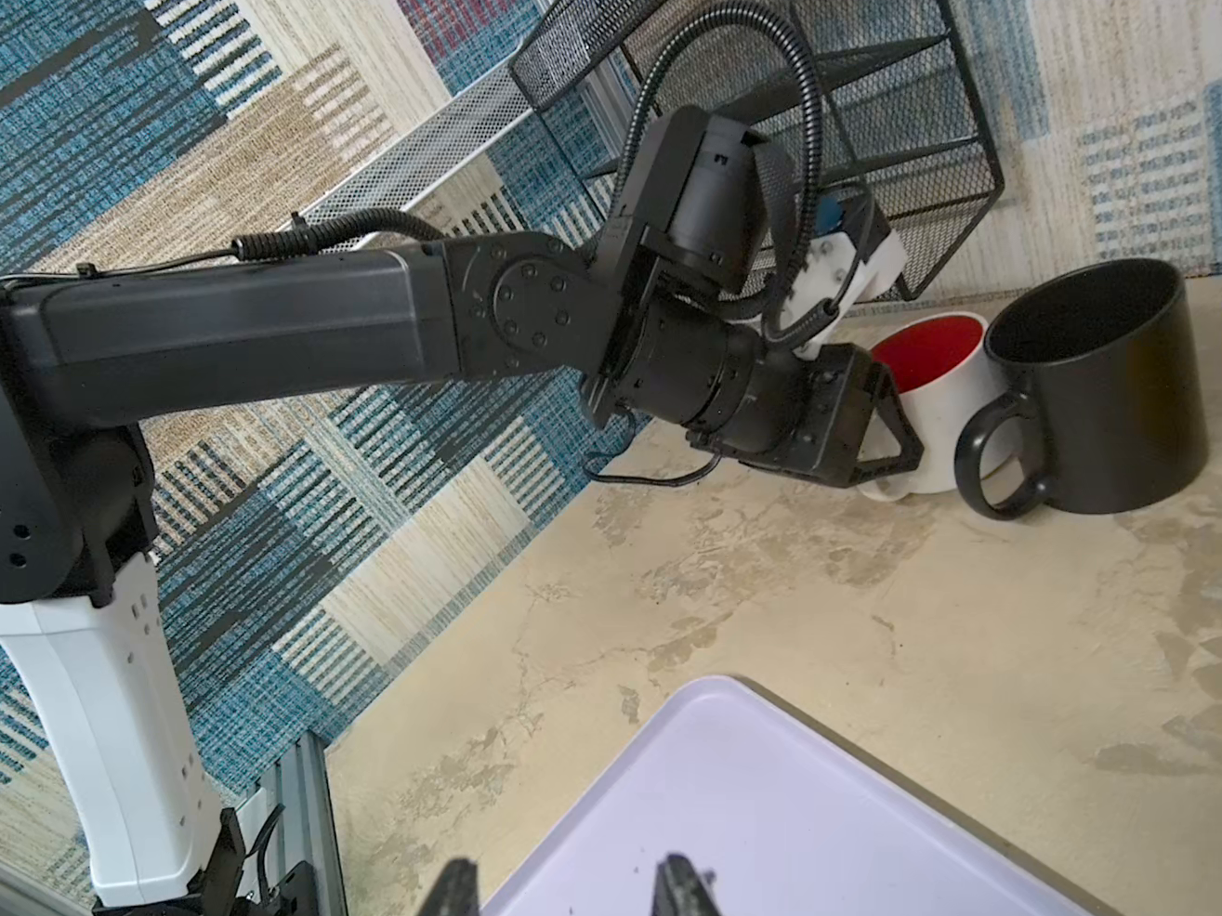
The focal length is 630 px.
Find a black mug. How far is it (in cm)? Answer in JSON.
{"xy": [1124, 371], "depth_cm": 29.3}
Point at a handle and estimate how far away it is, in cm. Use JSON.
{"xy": [1013, 405], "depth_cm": 32.3}
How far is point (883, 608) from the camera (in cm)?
38.4
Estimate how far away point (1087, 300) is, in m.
0.340
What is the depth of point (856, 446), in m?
0.332
